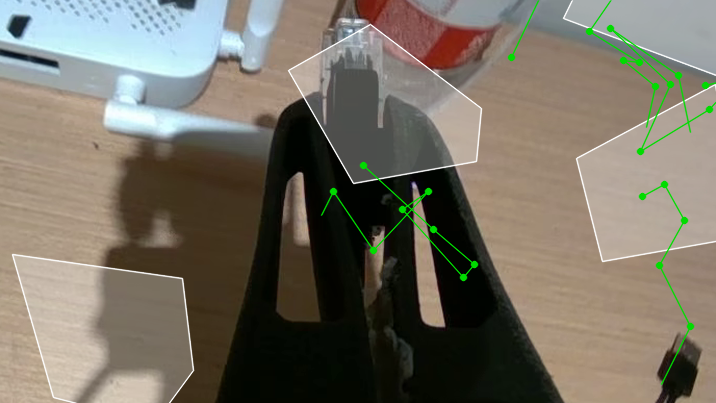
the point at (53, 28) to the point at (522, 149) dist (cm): 25.1
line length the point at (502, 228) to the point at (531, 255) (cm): 2.0
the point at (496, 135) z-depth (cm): 38.1
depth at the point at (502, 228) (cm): 35.8
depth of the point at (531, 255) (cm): 35.8
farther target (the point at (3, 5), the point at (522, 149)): point at (522, 149)
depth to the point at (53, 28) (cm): 27.6
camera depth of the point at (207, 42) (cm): 29.7
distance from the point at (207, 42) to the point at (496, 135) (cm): 17.1
